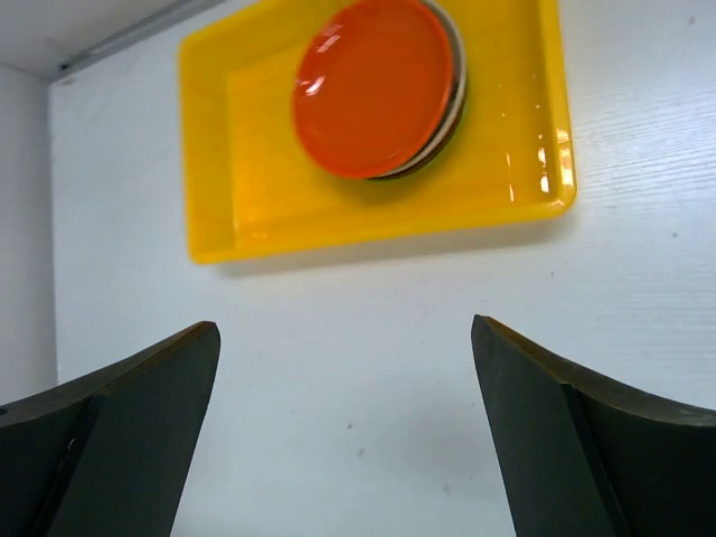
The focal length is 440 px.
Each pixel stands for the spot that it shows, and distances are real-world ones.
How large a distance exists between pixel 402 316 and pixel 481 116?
18.9 cm

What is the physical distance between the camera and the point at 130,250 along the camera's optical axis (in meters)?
0.60

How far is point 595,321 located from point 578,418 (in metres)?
0.30

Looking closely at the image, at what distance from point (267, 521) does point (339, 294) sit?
27.1cm

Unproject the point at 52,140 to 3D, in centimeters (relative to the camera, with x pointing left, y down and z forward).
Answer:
(49.0, -20.9, 69.5)

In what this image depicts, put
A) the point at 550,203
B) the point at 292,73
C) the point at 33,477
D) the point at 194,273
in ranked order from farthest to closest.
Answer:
the point at 194,273, the point at 292,73, the point at 550,203, the point at 33,477

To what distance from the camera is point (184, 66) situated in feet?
1.53

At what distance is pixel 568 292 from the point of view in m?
0.35

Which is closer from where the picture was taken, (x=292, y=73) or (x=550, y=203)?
(x=550, y=203)

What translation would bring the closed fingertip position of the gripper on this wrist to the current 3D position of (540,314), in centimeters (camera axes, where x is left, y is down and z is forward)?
(-15.2, 1.6, 20.8)

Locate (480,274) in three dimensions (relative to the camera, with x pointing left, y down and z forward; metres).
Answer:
(-0.103, 0.003, 0.380)

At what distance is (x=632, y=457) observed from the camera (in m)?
0.06

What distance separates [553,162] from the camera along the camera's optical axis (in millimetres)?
306

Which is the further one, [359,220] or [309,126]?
[359,220]

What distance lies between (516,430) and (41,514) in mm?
97

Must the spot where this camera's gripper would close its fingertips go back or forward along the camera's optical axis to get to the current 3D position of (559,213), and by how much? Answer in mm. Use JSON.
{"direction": "forward", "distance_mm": 148}

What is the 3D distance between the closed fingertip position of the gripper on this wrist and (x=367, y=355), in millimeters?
288

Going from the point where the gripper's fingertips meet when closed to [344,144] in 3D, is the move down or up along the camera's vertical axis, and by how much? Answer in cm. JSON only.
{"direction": "up", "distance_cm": 13.1}

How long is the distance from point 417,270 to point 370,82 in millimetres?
173

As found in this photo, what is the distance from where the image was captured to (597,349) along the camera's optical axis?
33.8 cm

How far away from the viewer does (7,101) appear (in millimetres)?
697

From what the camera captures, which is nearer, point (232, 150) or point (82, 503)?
point (82, 503)

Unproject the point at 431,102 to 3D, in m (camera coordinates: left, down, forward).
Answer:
(-0.057, -0.136, 0.354)

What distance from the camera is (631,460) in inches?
2.43

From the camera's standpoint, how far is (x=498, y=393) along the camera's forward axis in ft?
0.40

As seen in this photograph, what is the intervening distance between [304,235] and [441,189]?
151mm

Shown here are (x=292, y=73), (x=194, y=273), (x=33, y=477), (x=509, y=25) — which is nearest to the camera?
(x=33, y=477)
